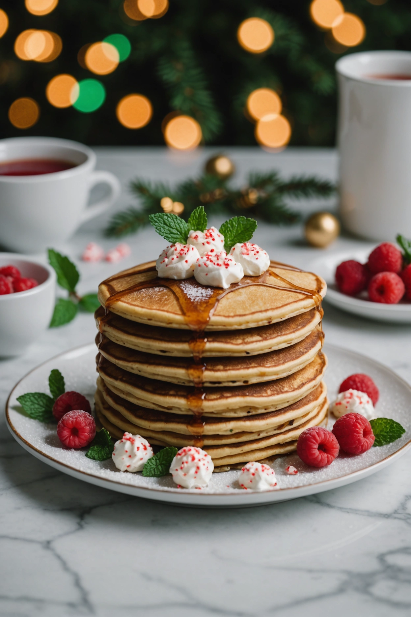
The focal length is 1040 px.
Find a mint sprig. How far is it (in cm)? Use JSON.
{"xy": [237, 231], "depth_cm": 55.7}
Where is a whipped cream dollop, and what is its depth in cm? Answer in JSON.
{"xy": [217, 270], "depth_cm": 51.7}
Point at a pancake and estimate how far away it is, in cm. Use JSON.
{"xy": [210, 423], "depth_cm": 50.7}
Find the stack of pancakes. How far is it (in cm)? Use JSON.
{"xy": [212, 361], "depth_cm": 50.4}
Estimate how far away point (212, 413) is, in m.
0.508
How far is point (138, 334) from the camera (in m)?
0.511
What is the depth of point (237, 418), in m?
0.510
